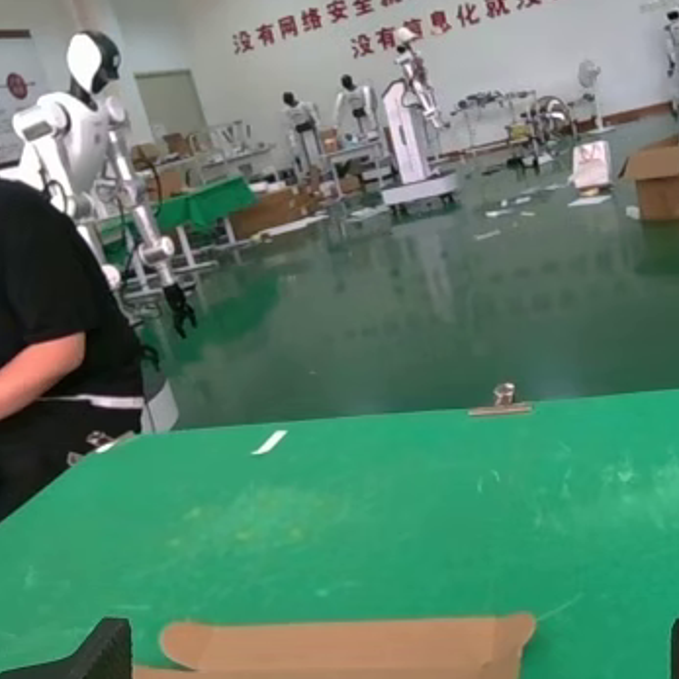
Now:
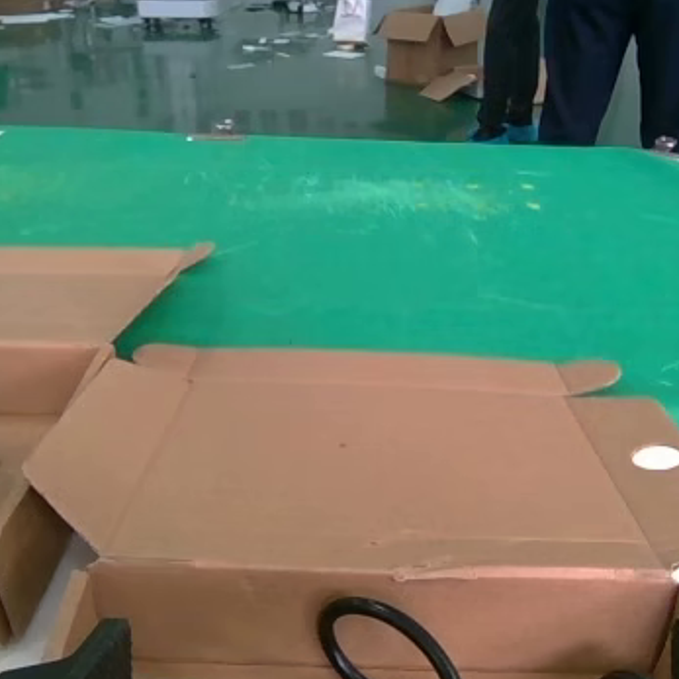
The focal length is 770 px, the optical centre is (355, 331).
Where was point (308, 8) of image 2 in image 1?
[543, 160]
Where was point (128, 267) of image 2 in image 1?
[439, 655]
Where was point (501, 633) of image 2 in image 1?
out of view
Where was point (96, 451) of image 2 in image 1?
out of view
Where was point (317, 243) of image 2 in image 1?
[660, 594]
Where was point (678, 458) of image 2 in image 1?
out of view
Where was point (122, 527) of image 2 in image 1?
out of view
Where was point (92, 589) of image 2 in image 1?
out of view
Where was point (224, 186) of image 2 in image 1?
[523, 494]
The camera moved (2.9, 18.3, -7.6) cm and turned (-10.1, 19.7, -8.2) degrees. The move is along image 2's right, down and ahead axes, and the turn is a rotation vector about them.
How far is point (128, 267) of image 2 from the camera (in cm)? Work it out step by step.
In image 1: (439, 655)
Lens distortion: small
Without the rotation = (439, 655) rotated by (10.1, -19.7, 8.2) degrees = (136, 501)
Parallax in y = 501 - 267 = 234 px
Pixels from centre = 501 - 331 = 170 px
Depth = (focal length * move down - pixels from centre * move ahead) / parallax = (770 * 18.3 - 170 * (-7.6)) / 234 = (14091 - (-1292)) / 234 = 15383 / 234 = 65.7 cm
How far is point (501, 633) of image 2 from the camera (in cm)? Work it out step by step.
In image 1: out of view, so can't triangulate
Depth: about 32.0 cm
